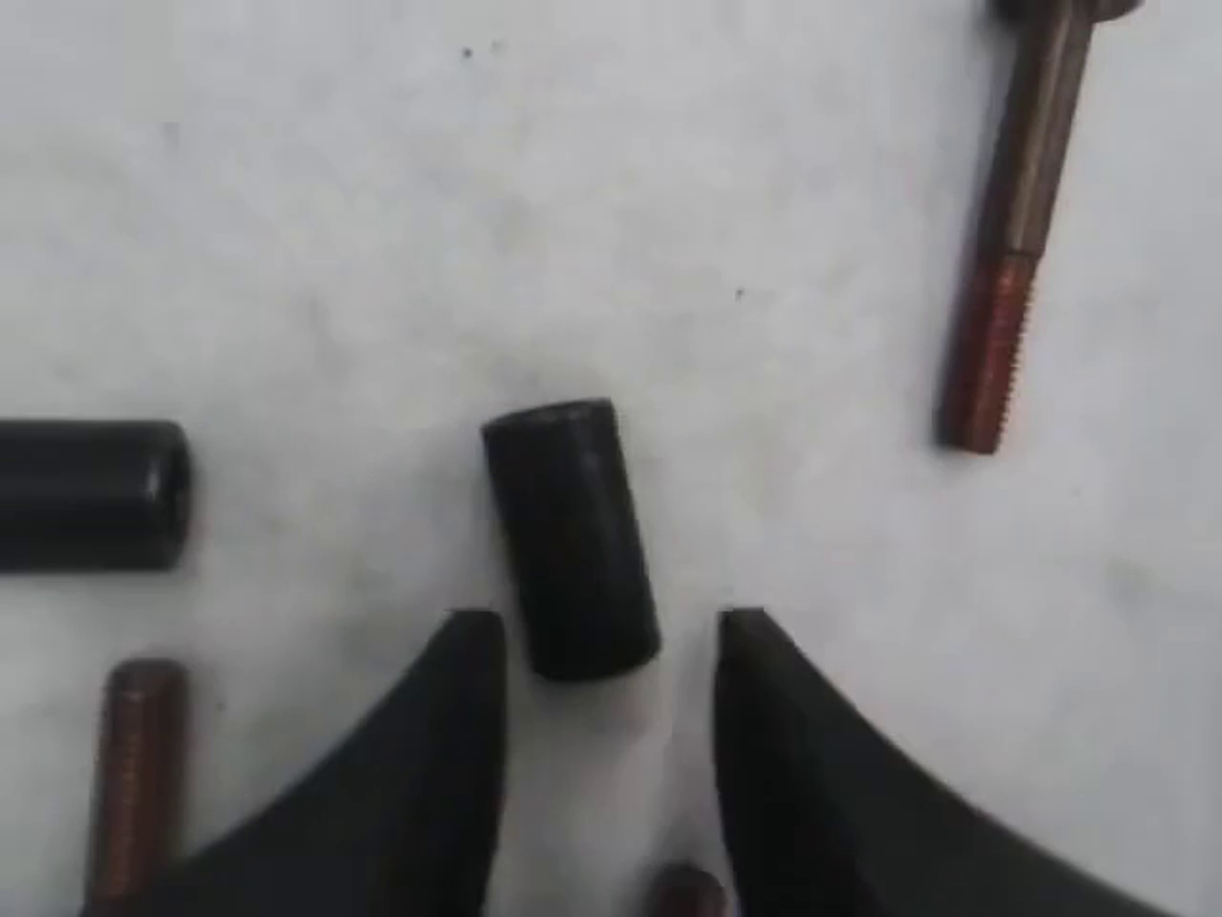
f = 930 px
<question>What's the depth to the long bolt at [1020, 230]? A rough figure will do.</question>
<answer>14 cm.</answer>
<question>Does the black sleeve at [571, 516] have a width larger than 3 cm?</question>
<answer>Nope.</answer>
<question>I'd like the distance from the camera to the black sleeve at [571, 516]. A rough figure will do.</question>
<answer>12 cm.</answer>
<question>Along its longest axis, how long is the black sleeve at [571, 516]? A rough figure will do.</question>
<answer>4 cm.</answer>
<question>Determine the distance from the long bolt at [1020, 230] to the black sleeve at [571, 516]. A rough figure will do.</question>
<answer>8 cm.</answer>
